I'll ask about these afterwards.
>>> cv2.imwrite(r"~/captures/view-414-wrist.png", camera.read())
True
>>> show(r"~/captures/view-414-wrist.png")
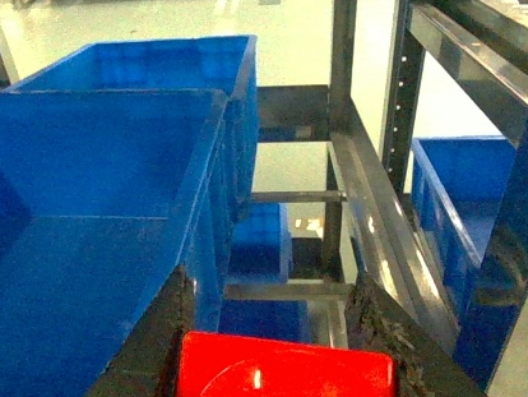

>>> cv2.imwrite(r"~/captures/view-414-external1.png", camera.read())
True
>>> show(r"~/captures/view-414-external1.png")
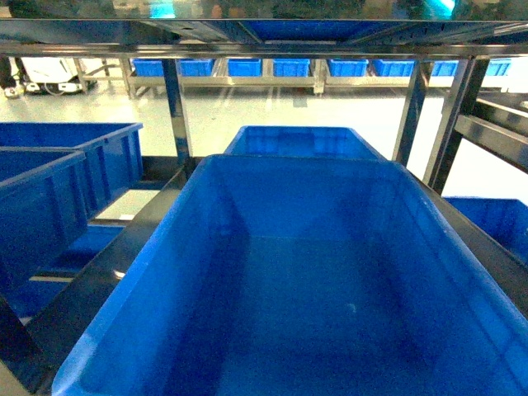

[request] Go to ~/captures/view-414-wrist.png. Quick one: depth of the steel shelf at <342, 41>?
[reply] 90.9 cm
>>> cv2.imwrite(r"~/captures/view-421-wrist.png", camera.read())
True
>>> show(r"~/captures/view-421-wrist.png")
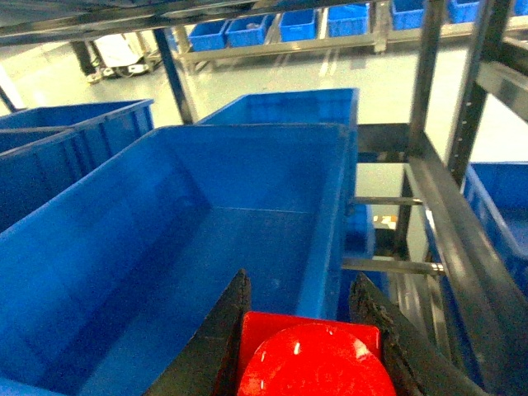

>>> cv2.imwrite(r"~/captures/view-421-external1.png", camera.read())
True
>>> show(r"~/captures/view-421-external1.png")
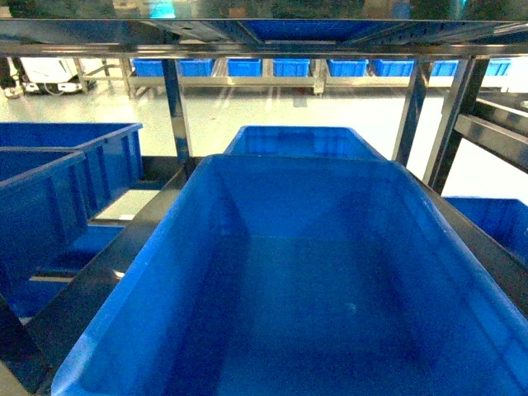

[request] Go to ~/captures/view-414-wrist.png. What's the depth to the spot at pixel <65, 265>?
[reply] 54.1 cm
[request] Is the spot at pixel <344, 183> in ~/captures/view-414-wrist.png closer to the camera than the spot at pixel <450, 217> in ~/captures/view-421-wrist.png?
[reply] No
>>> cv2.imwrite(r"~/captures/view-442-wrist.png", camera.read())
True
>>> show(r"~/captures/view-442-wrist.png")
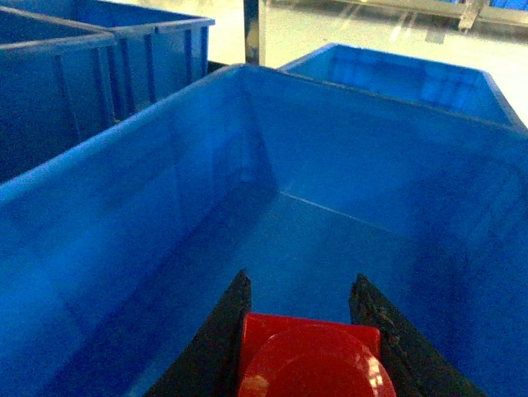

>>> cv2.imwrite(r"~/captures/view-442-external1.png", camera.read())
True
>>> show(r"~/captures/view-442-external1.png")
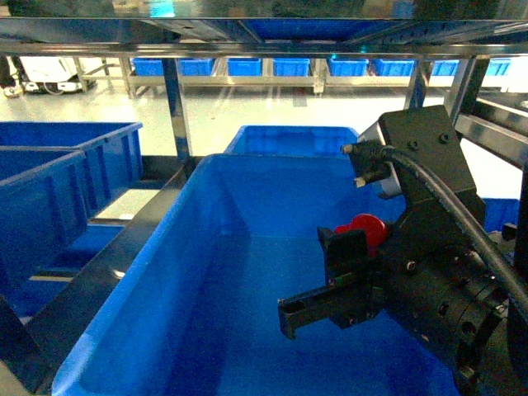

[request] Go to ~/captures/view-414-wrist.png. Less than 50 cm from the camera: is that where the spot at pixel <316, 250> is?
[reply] No
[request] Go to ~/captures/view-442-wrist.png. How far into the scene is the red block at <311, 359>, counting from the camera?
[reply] 6.5 cm
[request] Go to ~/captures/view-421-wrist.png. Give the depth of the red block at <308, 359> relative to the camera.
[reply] 6.3 cm
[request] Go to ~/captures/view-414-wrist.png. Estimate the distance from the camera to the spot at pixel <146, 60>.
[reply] 95.5 cm
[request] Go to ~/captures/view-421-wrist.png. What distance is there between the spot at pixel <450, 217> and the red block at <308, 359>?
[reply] 60.7 cm
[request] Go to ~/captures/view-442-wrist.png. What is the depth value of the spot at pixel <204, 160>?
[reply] 36.4 cm
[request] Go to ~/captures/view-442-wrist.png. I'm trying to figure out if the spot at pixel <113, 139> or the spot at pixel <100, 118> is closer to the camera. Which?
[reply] The spot at pixel <113, 139>
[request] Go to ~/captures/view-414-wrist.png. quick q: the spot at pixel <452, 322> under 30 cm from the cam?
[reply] No
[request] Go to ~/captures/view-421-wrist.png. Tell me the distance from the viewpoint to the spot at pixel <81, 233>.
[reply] 41.0 cm
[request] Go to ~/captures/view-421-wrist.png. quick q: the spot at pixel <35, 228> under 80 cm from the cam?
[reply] Yes
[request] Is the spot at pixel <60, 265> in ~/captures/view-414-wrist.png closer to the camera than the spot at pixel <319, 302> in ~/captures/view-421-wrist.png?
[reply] No
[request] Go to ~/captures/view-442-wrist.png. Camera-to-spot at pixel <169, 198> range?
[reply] 32.5 cm
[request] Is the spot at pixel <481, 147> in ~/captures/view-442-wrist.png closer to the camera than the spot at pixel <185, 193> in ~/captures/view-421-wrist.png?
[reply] Yes
